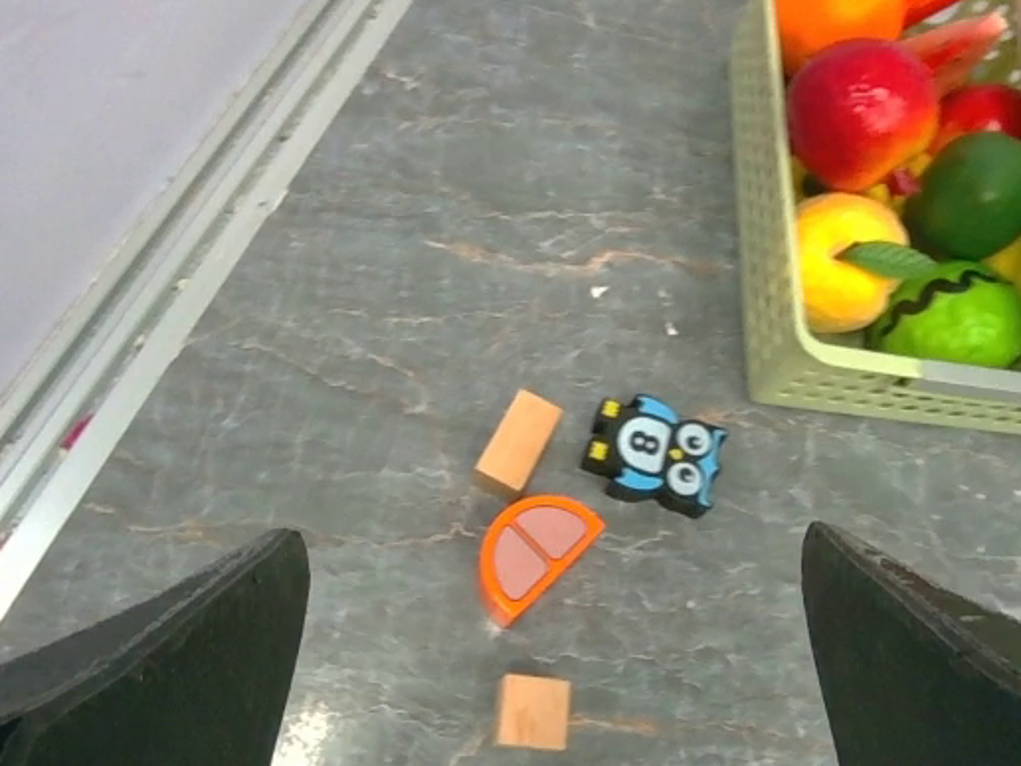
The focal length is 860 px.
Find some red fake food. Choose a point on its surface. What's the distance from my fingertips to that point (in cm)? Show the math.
Where the fingertips would meet: at (552, 547), depth ≈ 14.9 cm
Red fake food: at (541, 535), depth ≈ 39.7 cm
Forward = object depth - fingertip depth = 39.7 - 14.9 = 24.8 cm
Right of the fingertips ≈ -0.9 cm
Down from the fingertips ≈ 2.5 cm
Distance = √(forward² + right² + down²) = √(24.8² + (-0.9)² + 2.5²) = 24.9 cm
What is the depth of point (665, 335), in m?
0.490
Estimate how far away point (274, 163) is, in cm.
48.2
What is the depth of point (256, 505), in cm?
40.9
